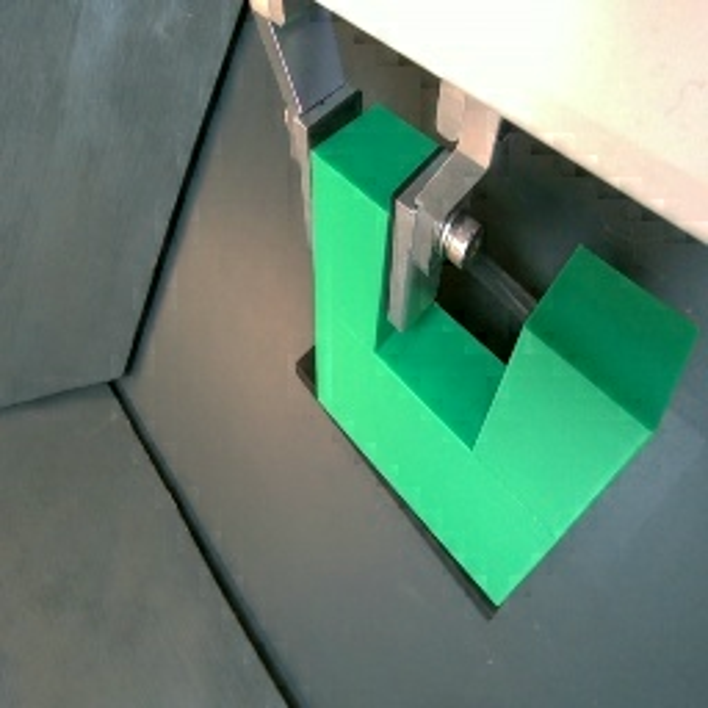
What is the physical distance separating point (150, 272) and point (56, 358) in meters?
0.095

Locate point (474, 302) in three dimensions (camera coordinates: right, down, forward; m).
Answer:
(0.058, -0.017, 0.197)

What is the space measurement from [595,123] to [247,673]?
0.293 metres

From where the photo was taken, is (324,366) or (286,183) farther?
(286,183)

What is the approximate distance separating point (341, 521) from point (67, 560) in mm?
203

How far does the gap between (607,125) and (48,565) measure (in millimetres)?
367

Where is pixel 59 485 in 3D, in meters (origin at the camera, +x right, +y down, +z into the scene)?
(-0.215, 0.074, 0.321)

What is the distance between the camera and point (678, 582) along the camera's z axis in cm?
16.7

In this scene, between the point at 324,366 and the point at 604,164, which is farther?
the point at 324,366

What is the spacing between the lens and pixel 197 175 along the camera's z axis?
0.297 m

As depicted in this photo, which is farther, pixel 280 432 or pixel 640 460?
pixel 280 432

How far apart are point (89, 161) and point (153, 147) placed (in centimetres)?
4.2

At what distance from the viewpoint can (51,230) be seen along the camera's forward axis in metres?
0.295

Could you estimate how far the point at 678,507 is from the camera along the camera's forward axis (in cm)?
16.6

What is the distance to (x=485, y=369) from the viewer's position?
14.7 centimetres

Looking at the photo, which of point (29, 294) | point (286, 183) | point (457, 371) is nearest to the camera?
point (457, 371)

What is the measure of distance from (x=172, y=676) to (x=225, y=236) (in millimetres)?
215

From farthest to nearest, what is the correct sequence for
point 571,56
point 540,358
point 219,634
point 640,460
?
point 219,634 > point 640,460 > point 540,358 > point 571,56

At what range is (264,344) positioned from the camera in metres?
0.273

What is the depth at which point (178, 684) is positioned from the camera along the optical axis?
0.270 meters

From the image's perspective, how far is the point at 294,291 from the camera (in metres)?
0.258

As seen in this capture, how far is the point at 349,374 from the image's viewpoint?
0.544ft

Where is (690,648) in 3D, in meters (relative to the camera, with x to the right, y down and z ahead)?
(0.133, 0.086, 0.167)
